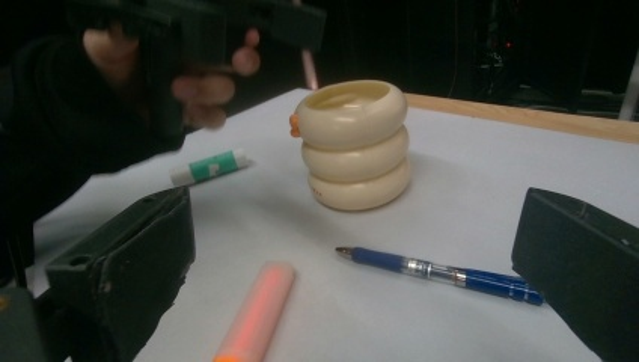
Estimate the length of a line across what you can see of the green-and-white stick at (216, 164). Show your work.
Real size: about 9.3 cm
Edge pixels: (172, 179), (244, 156)
Apparent size = sqrt((244 - 172)^2 + (179 - 156)^2) = 76 px
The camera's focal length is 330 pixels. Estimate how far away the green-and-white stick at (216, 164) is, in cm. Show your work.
Distance = focal length * real size / apparent size = 330 * 9.3 / 76 = 40.4 cm
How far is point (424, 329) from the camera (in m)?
0.198
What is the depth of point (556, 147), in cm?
33.6
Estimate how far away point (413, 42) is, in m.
1.492
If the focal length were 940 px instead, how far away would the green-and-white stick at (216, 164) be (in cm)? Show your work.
Distance = focal length * real size / apparent size = 940 * 9.3 / 76 = 115.0 cm
